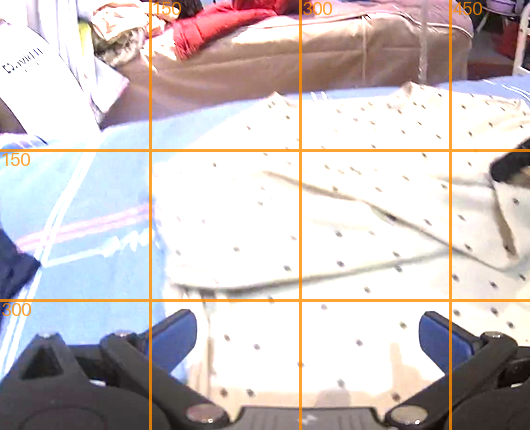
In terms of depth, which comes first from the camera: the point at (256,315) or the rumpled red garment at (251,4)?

The point at (256,315), by the look of it.

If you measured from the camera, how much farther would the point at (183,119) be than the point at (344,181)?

Depth difference is 15.1 cm.

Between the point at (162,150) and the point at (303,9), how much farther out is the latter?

By about 65.4 cm.

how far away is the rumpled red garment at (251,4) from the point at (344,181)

Close to 113.2 cm.

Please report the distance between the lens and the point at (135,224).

The camera is 30.5 cm from the point at (135,224).

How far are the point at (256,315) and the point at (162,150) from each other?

~24.9 cm

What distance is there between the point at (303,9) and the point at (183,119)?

Close to 86.8 cm.

